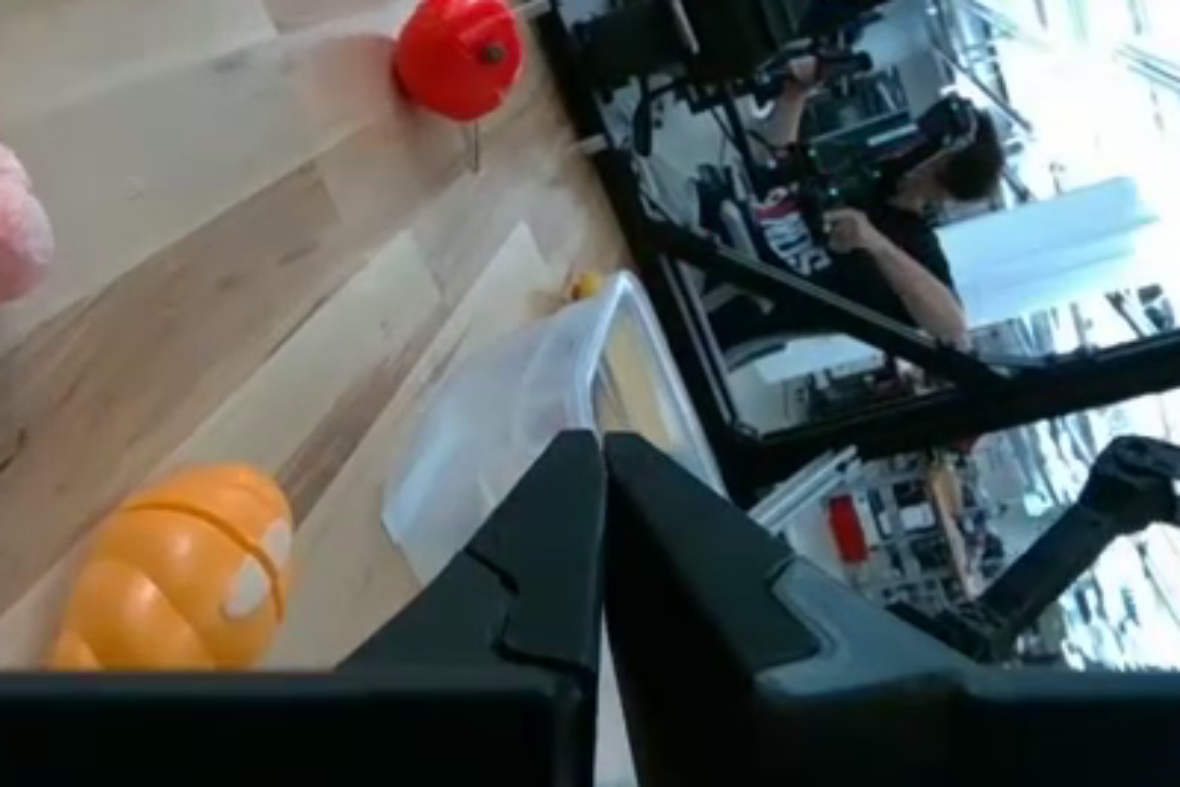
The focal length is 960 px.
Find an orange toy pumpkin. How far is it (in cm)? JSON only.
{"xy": [184, 582], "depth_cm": 19.7}
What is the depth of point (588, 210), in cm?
67.3
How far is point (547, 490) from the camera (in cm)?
8.6
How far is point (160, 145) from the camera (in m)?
0.272
